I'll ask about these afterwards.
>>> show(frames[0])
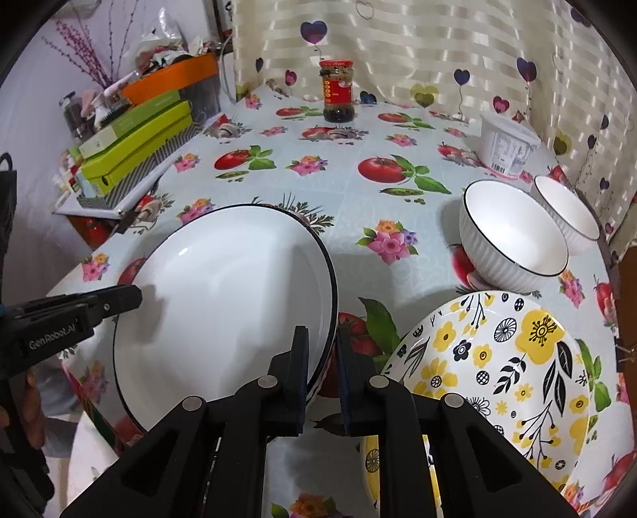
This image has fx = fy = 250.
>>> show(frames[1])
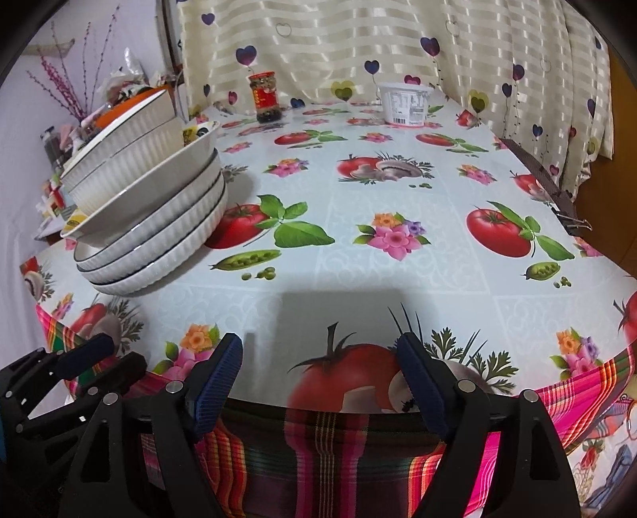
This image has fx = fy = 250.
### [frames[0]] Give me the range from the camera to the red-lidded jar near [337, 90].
37.9 cm.

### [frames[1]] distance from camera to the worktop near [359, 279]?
16.0 cm.

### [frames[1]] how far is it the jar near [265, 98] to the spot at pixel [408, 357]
61.7 cm.

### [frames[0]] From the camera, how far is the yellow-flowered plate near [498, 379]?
13.6 cm.

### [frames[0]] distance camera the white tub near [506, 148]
26.2 cm.

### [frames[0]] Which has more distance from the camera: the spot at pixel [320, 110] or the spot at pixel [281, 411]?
The spot at pixel [320, 110].

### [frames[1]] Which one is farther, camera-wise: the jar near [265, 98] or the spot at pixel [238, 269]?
The jar near [265, 98].

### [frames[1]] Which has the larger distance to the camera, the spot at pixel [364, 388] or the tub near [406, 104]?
The tub near [406, 104].

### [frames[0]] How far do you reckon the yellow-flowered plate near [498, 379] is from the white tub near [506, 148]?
34.1 cm.

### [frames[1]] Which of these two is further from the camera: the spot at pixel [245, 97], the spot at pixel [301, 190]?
The spot at pixel [245, 97].

